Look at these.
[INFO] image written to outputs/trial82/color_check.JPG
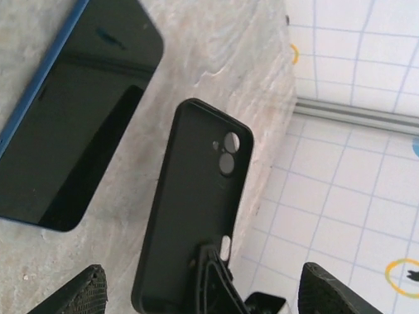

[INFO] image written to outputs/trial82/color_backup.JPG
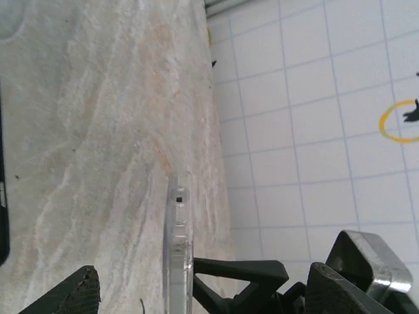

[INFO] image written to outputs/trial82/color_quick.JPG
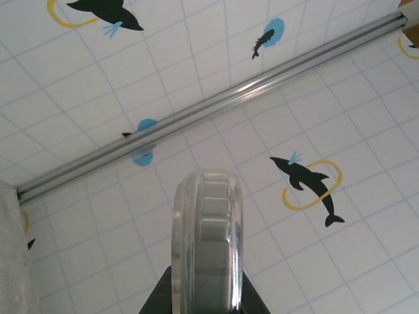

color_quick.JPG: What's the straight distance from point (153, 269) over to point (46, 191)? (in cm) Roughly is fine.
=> 30 centimetres
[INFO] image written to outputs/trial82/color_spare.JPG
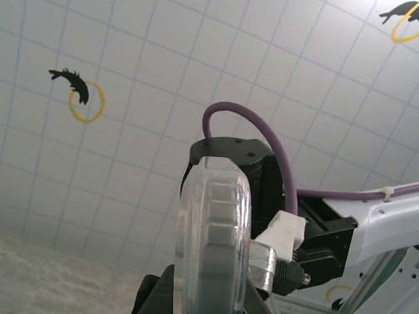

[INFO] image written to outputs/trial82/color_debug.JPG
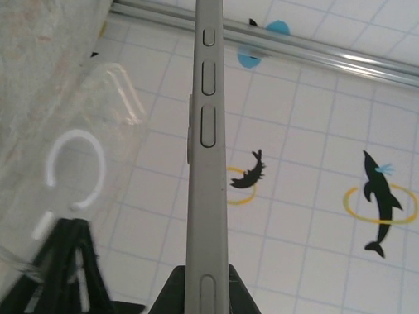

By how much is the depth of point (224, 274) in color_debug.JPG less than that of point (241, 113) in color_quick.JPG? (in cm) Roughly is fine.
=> 68 centimetres
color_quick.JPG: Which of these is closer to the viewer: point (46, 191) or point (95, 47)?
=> point (95, 47)
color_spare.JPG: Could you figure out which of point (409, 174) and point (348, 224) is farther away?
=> point (409, 174)
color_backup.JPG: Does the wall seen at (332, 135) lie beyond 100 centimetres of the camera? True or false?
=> false
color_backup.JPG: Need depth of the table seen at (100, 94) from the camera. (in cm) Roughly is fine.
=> 34 centimetres
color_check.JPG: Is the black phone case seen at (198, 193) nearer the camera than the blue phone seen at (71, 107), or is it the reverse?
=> the blue phone
